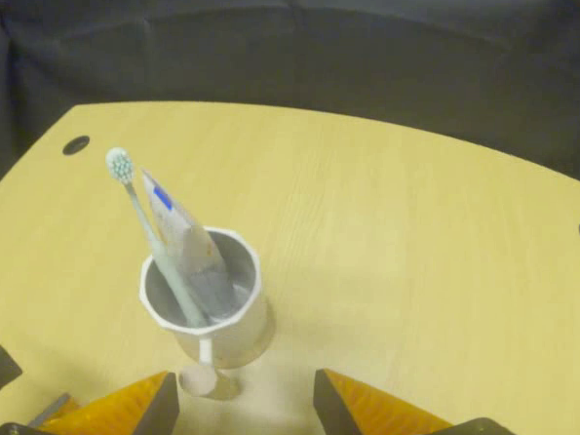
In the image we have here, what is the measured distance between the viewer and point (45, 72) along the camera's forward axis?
61.4 cm

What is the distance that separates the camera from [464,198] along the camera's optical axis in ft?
1.183

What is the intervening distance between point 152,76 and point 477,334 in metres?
0.715

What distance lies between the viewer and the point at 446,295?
0.276m

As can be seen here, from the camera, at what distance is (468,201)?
0.357 m

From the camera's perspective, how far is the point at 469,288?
0.915ft

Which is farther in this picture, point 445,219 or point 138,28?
point 138,28

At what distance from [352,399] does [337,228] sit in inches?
8.94

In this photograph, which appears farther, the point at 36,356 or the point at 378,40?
the point at 378,40

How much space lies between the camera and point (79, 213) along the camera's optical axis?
335 millimetres

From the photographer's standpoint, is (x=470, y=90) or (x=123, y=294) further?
(x=470, y=90)

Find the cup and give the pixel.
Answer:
(216, 310)

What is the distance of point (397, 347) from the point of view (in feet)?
0.798

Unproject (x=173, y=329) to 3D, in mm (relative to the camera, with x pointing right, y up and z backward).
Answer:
(-60, -65, -150)

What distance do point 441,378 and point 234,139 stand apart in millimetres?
397

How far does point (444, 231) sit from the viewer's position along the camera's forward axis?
1.066 feet

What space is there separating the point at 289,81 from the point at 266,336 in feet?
1.507

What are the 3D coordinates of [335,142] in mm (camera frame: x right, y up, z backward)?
(64, 115, -424)
